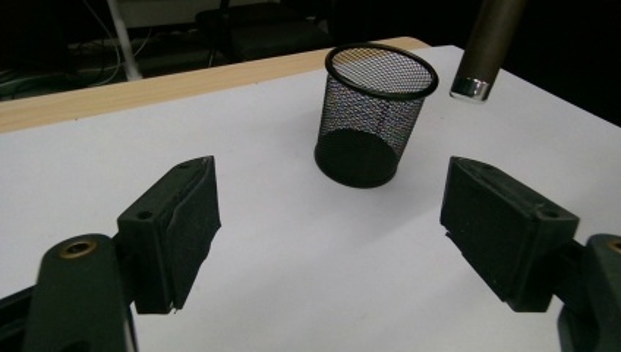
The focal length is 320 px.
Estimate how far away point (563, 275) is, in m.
0.071
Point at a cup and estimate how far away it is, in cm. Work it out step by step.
Position in the image: (382, 81)
Opposite edges: (368, 187), (384, 45)
Size in the image = √((384 - 368)² + (187 - 45)²) = 143 px
Physical size ≈ 12.6 cm
Distance = focal length × physical size / size in the image = 320 × 12.6 / 143 = 28.2 cm
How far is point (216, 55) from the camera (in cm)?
110.9
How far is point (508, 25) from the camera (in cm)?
14.5
